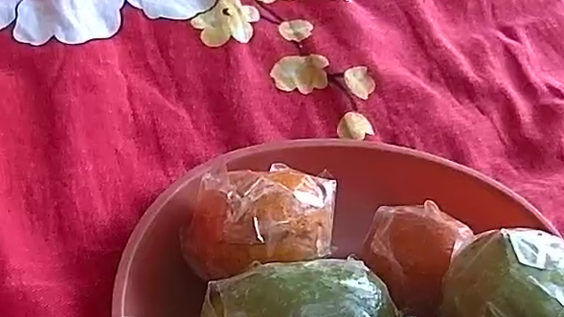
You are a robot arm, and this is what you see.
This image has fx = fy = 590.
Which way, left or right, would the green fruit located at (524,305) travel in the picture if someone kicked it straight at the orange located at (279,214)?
left
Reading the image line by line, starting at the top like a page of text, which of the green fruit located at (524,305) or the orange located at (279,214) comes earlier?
the orange
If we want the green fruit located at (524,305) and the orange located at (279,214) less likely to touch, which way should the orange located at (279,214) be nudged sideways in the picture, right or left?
left
